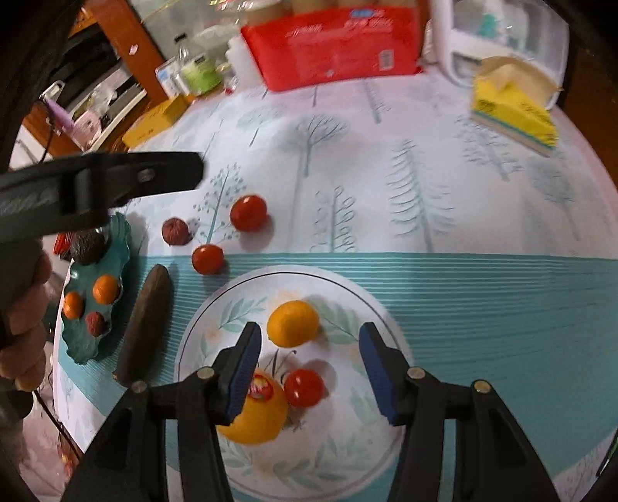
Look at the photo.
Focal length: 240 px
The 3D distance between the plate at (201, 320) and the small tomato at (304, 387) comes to 11.3cm.
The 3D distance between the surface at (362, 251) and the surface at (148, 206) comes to 30.9cm.
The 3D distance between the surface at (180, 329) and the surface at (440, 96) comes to 45.4cm.
